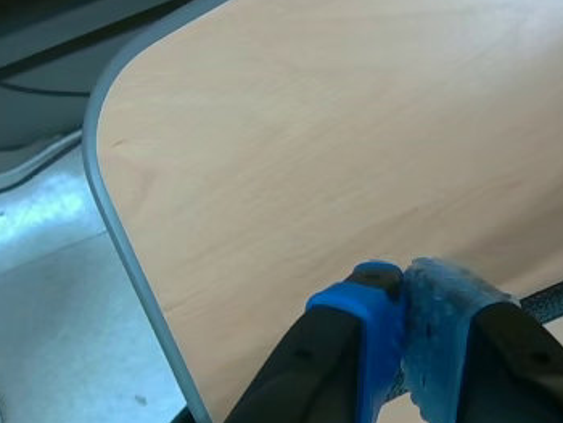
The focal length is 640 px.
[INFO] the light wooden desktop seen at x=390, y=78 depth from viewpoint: 0.268 metres
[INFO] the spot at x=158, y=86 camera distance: 0.274 metres
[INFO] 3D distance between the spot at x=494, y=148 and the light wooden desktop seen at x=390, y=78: 0.055 metres
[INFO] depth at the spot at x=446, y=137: 0.270 metres
